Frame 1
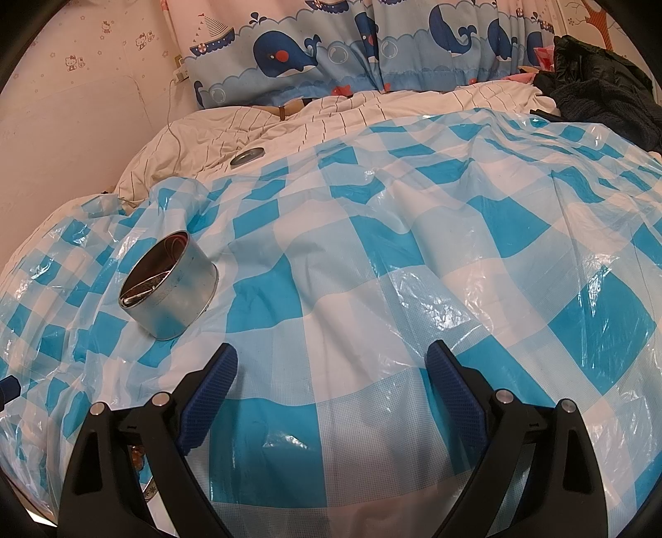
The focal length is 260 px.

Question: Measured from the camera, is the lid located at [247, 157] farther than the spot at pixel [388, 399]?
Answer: yes

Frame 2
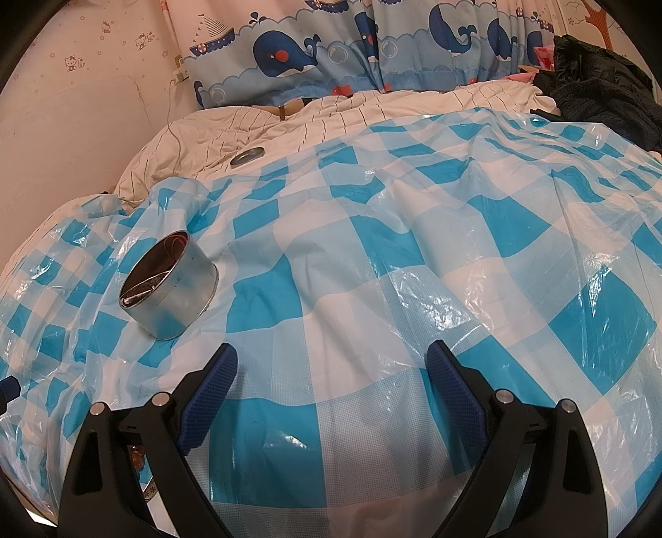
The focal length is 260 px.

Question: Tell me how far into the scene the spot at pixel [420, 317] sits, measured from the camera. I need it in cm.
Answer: The spot at pixel [420, 317] is at a depth of 11.9 centimeters.

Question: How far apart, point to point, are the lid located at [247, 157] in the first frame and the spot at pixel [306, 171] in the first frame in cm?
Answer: From the lid located at [247, 157] in the first frame to the spot at pixel [306, 171] in the first frame it is 38.1 centimeters.

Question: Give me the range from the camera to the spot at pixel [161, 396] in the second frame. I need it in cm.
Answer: The distance between the lens and the spot at pixel [161, 396] in the second frame is 6.7 centimeters.

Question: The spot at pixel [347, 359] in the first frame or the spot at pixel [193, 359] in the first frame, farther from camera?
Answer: As for the spot at pixel [347, 359] in the first frame and the spot at pixel [193, 359] in the first frame, the farther away is the spot at pixel [193, 359] in the first frame.

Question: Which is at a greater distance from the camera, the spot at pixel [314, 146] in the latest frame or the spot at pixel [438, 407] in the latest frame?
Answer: Looking at the spot at pixel [314, 146] in the latest frame and the spot at pixel [438, 407] in the latest frame, the one further back is the spot at pixel [314, 146] in the latest frame.

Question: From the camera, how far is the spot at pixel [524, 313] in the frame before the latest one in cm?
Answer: The spot at pixel [524, 313] in the frame before the latest one lies at roughly 10.8 centimeters from the camera.

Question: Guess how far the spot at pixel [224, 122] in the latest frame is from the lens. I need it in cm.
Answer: The distance from the camera to the spot at pixel [224, 122] in the latest frame is 81.1 centimeters.

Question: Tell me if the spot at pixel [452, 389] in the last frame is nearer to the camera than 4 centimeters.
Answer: no

